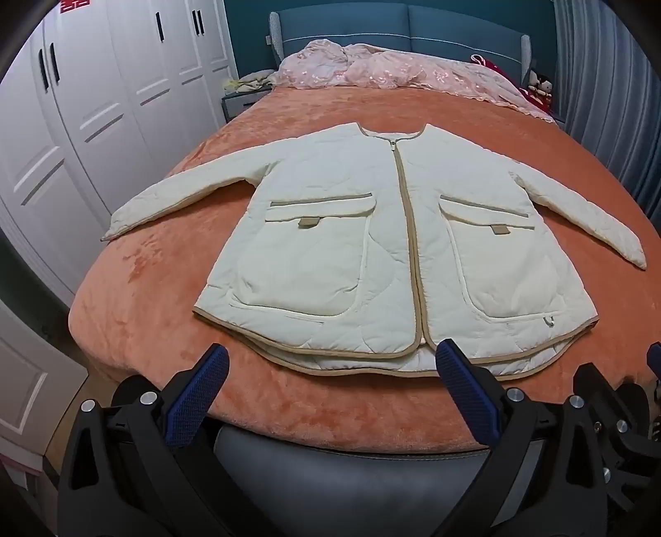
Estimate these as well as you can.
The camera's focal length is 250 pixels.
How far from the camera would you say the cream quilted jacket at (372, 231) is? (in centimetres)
Around 31.6 cm.
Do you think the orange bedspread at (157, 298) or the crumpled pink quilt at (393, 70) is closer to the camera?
The orange bedspread is closer.
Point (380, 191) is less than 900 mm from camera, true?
Yes.
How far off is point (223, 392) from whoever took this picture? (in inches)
Maybe 8.6 in.
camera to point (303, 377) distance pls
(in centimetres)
Estimated at 22.5 cm.
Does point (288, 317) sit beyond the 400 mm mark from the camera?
No.
